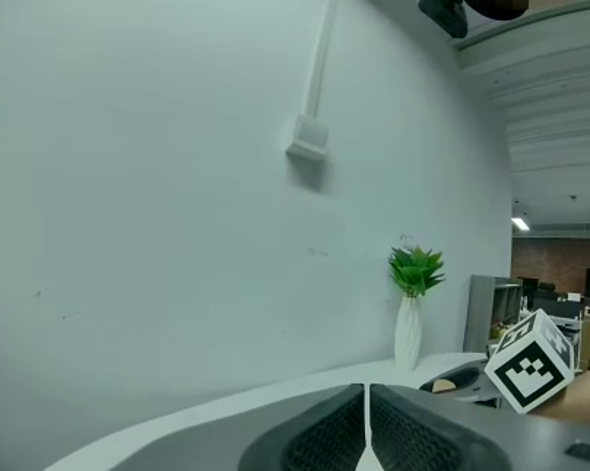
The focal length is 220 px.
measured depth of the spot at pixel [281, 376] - 18 inches
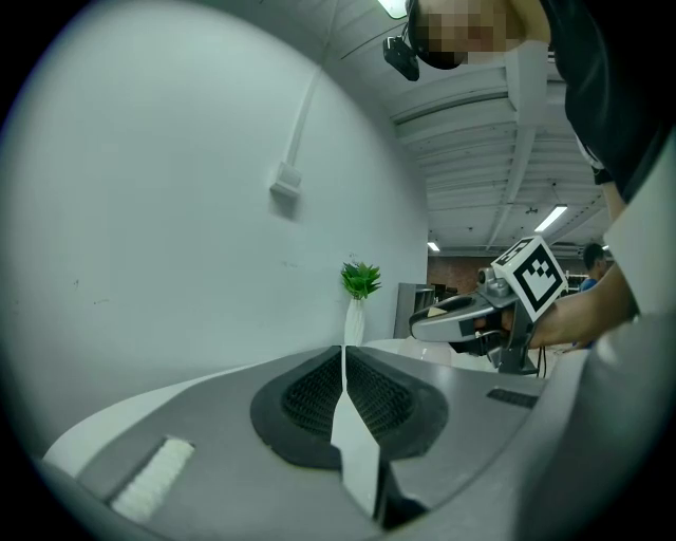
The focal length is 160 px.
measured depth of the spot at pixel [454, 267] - 184 inches
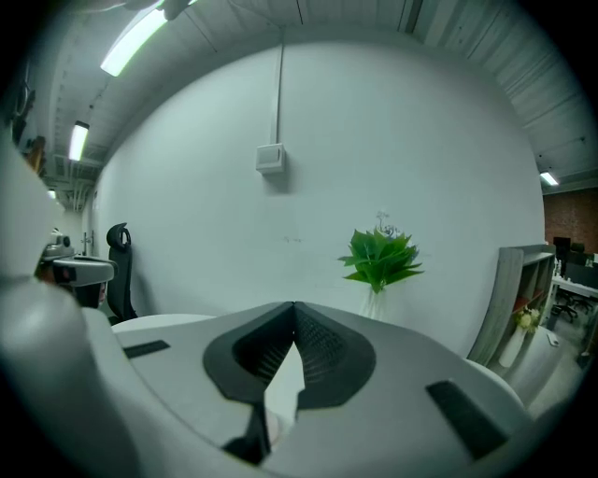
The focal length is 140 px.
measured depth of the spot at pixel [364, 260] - 10 inches
